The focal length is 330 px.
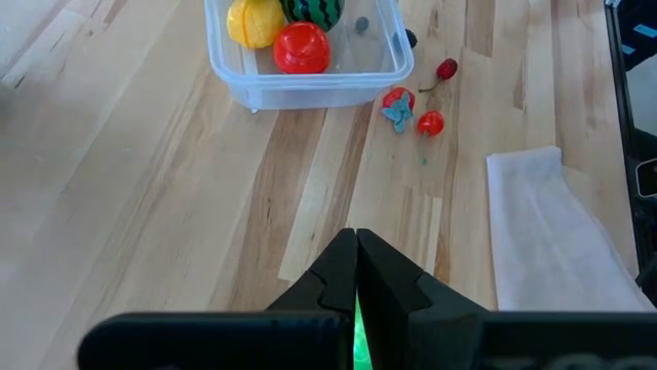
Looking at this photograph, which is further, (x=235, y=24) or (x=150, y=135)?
(x=235, y=24)

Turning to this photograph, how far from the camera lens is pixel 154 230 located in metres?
0.253

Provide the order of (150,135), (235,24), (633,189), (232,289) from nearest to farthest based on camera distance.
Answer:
1. (232,289)
2. (150,135)
3. (235,24)
4. (633,189)

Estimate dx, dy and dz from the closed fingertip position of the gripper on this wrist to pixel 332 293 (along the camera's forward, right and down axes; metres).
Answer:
(-0.046, -0.010, 0.001)

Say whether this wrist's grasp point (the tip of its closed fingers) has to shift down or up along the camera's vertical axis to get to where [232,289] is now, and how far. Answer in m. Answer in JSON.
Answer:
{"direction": "down", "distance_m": 0.058}

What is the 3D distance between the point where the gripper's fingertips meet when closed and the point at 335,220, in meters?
0.179

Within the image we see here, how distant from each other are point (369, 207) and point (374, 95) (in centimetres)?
10.2

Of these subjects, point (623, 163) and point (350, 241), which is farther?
point (623, 163)

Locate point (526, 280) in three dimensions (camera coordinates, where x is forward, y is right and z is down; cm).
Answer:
(30.3, 17.9, 8.5)

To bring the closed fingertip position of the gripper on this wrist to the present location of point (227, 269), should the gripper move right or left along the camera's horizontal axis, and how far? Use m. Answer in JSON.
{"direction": "left", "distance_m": 0.090}

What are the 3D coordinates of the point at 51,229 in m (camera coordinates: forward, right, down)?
(0.238, -0.203, 0.030)

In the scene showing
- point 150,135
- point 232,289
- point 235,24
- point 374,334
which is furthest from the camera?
point 235,24

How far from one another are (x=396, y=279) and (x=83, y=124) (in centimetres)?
30.2

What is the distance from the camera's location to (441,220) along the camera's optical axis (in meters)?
0.312

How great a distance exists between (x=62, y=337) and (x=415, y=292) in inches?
10.24

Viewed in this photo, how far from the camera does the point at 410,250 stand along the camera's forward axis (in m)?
0.295

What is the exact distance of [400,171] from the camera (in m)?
0.321

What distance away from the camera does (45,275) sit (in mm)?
228

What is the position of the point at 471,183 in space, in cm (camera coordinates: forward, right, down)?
(33.5, 14.2, -0.4)

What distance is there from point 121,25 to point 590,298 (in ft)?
1.672

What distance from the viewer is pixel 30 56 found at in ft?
0.916

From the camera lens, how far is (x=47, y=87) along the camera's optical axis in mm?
273

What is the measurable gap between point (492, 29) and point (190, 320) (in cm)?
50.3

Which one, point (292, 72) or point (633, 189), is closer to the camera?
point (292, 72)

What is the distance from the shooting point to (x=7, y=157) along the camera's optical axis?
0.815 ft

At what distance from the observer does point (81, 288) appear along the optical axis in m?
0.230

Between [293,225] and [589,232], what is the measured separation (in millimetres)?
304
